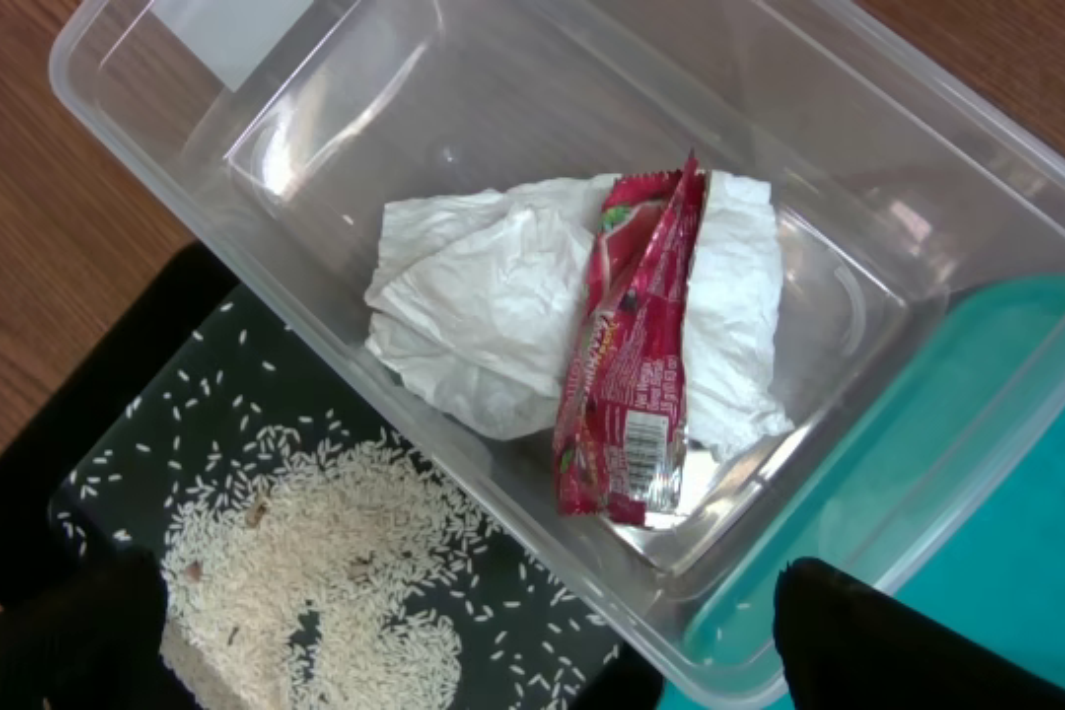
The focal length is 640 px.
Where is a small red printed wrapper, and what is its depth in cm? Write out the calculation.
Pixel: (618, 446)
Edges: (612, 520), (642, 176)
Size in pixels = sqrt((642 - 612)^2 + (520 - 176)^2) = 345 px
Physical size: about 12.9 cm
Depth = focal length * physical size / size in pixels = 640 * 12.9 / 345 = 23.9 cm
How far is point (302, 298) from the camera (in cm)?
21.6
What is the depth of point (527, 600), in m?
0.29
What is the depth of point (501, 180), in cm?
30.2
